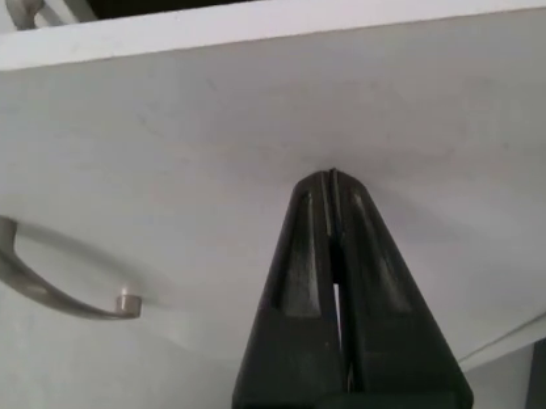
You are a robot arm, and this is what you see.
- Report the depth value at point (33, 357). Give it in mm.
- Looks like 911 millimetres.
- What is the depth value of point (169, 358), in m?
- Approximately 0.849 metres.
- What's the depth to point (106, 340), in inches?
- Estimated at 35.1 inches.
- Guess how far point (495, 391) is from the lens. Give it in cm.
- Looks like 70.9 centimetres.
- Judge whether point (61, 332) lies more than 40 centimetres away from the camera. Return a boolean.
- True
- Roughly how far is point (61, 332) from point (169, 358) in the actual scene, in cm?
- Somewhere around 25.0 centimetres.
